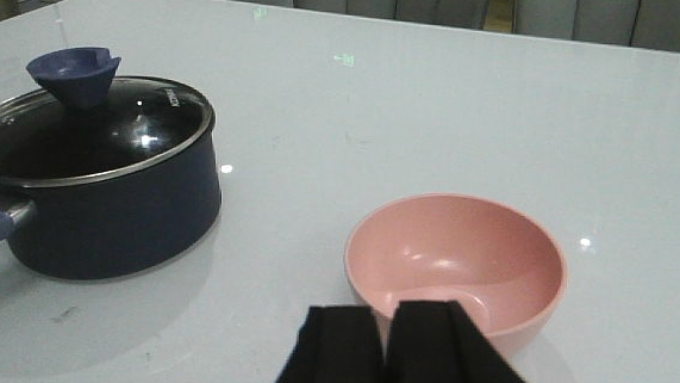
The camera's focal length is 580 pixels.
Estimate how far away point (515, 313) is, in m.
0.370
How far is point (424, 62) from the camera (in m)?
0.780
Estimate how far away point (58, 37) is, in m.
0.882
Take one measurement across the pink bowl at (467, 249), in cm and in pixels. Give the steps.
True size ≈ 13.2 cm
Edges: (346, 247), (562, 289)
Apparent size = sqrt((562 - 346)^2 + (289 - 247)^2) = 220 px
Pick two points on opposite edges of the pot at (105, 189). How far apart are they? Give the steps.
True size ≈ 13.1 cm
Edges: (106, 97), (106, 277)
Apparent size = 277 - 97 = 180 px
